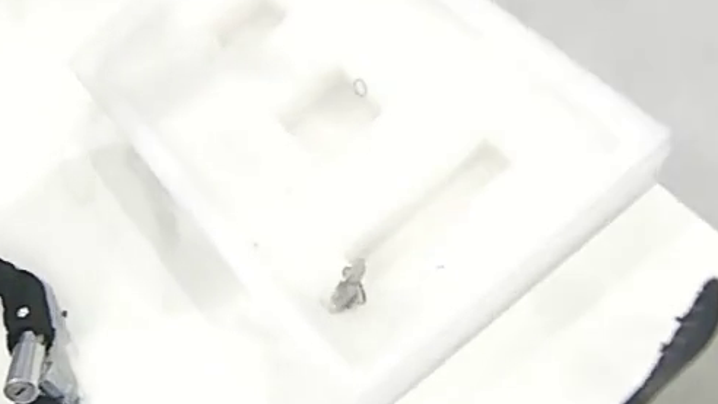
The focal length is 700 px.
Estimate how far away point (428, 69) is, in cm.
37.6
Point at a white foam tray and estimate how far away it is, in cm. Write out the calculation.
Position in the image: (318, 92)
Opposite edges: (214, 244), (494, 6)
Size in pixels = √((494 - 214)² + (244 - 6)²) = 367 px
Physical size ≈ 19.8 cm
Depth = focal length · physical size / size in pixels = 700 · 19.8 / 367 = 37.8 cm
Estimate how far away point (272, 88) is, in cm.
40.8
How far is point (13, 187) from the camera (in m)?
0.490
